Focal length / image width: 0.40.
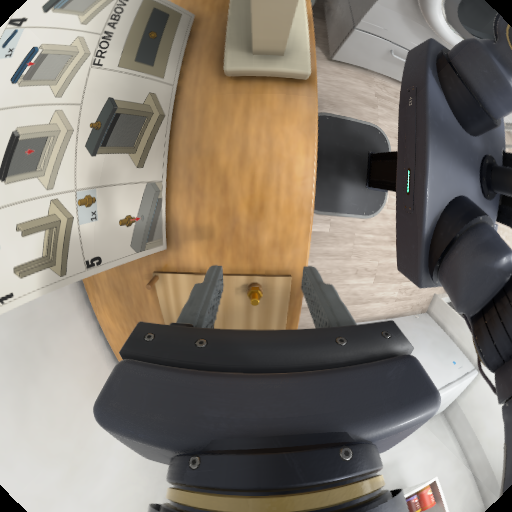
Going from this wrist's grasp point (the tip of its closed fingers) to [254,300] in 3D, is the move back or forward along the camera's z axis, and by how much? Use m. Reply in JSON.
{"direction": "forward", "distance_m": 0.136}

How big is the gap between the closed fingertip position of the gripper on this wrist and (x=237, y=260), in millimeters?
171

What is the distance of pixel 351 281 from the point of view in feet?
4.300

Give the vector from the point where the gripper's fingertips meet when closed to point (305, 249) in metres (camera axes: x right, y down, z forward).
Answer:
(0.074, -0.027, 0.161)

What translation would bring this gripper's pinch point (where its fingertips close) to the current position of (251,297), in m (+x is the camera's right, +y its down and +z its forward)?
(-0.012, 0.046, 0.143)

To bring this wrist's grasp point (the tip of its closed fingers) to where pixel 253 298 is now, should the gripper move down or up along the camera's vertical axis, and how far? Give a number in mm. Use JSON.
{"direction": "down", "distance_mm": 46}

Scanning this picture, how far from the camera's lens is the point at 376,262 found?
4.127 ft

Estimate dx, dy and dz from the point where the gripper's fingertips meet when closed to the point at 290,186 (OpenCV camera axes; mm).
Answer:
(45, -118, 124)

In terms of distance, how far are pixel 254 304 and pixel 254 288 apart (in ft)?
0.090

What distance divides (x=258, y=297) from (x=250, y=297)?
1.6cm

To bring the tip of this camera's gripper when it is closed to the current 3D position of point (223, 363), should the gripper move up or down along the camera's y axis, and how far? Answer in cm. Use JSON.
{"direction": "down", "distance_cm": 1.7}

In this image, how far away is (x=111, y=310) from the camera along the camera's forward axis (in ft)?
1.236

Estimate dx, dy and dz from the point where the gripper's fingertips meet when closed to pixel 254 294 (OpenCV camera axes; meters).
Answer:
(-0.008, 0.042, 0.147)

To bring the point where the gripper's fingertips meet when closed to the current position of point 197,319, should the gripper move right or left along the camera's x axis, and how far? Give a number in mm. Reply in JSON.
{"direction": "left", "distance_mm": 35}

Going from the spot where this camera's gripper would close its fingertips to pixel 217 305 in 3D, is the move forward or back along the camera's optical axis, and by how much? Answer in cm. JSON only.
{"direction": "back", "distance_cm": 3.1}

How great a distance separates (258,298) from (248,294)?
2.0 centimetres

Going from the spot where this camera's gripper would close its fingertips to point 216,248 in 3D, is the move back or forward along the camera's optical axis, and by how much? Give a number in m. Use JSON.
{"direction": "forward", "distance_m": 0.160}

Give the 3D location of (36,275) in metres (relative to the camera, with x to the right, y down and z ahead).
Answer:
(-0.246, 0.022, 0.137)

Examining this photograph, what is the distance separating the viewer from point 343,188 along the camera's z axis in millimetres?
843

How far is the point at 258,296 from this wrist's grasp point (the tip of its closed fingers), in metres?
0.153
